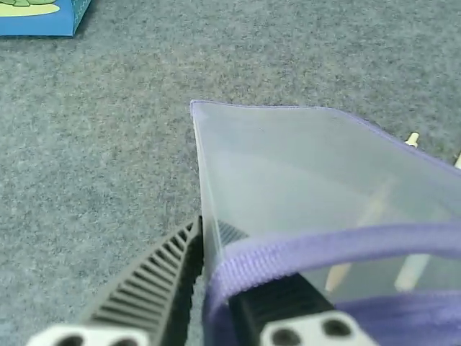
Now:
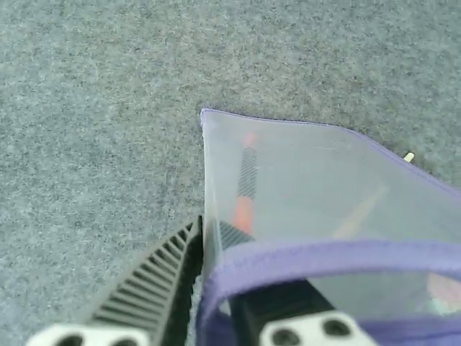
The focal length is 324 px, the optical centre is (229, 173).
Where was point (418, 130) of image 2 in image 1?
[416, 110]
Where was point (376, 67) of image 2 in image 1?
[355, 63]
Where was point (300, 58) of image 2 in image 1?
[278, 72]
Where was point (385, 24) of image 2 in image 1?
[354, 26]
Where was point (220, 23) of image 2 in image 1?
[197, 60]
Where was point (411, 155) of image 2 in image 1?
[416, 135]
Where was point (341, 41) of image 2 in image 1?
[315, 49]
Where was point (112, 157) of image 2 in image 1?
[111, 199]
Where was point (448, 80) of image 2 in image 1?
[431, 58]
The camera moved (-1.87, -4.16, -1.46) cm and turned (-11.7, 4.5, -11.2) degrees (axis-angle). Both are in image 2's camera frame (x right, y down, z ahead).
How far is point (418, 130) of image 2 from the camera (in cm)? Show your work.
Match in image 1: (416, 110)
Lens distortion: small
Without the rotation = (416, 110) rotated by (11.7, -4.5, 11.2) degrees = (407, 79)
Parallax in y = 79 - 130 = -51 px
Pixels from centre = 79 - 173 = -94 px
Depth = (focal length * move down - pixels from centre * move ahead) / parallax = (324 * (-4.16) - (-94) * (-1.46)) / (-51) = (-1347.84 - 137.24) / (-51) = -1485.08 / (-51) = 29.1 cm
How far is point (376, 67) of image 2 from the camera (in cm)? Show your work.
Match in image 1: (355, 63)
Lens distortion: small
Without the rotation = (355, 63) rotated by (11.7, -4.5, 11.2) degrees = (363, 15)
Parallax in y = 15 - 67 = -52 px
Pixels from centre = 15 - 173 = -158 px
Depth = (focal length * move down - pixels from centre * move ahead) / parallax = (324 * (-4.16) - (-158) * (-1.46)) / (-52) = (-1347.84 - 230.68) / (-52) = -1578.52 / (-52) = 30.4 cm
